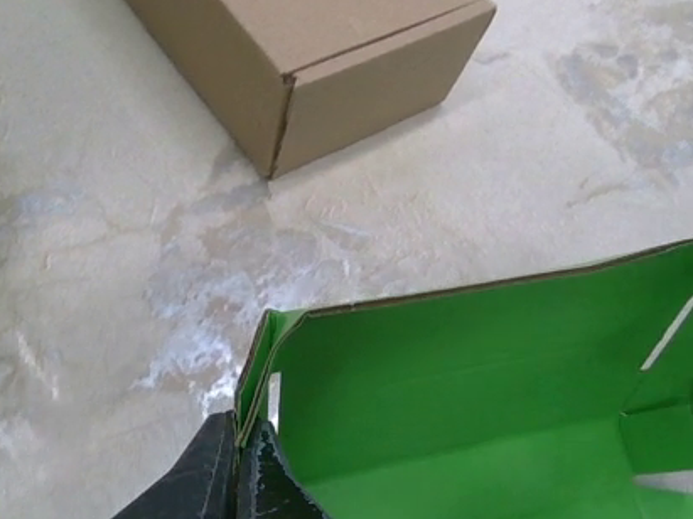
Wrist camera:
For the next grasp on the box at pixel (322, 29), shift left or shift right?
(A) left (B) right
B
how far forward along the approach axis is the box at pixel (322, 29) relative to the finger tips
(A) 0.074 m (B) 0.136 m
B
